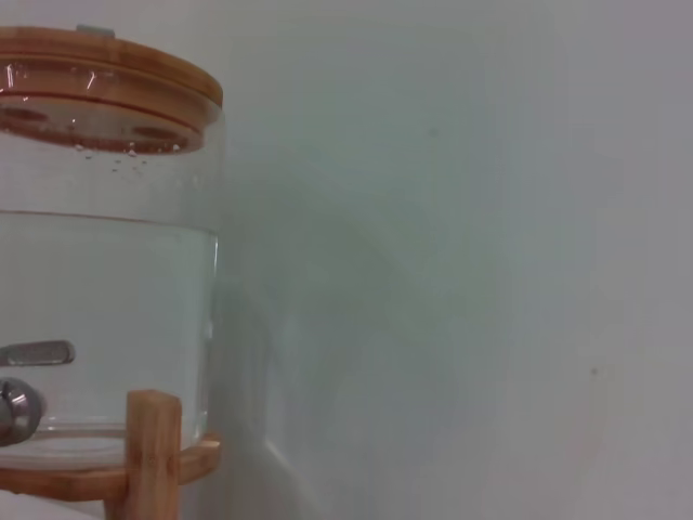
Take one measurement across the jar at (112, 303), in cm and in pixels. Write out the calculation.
Real size ≈ 21.9 cm
Edge pixels: (112, 35), (112, 463)
Size in the image = 463 − 35 = 428 px
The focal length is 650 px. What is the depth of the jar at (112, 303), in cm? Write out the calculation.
Distance from the camera = focal length × real size ÷ size in the image = 650 × 21.9 ÷ 428 = 33.3 cm
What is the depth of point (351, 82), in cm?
47.4
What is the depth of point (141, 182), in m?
0.356
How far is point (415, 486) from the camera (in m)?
0.434
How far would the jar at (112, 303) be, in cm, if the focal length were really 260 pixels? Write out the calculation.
Distance from the camera = focal length × real size ÷ size in the image = 260 × 21.9 ÷ 428 = 13.3 cm
